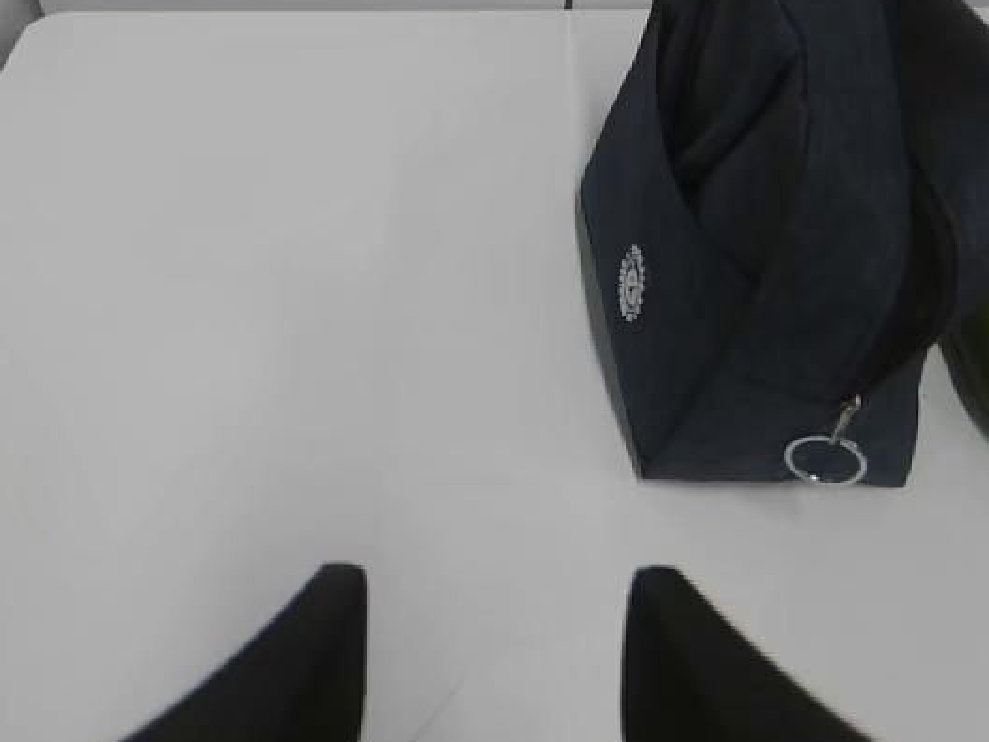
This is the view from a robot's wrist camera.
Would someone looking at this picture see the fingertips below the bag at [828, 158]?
yes
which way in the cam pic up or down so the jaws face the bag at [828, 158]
up
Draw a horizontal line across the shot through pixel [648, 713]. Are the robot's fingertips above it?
yes
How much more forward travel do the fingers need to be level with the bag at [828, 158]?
0.20 m
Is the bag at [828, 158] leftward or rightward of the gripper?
right
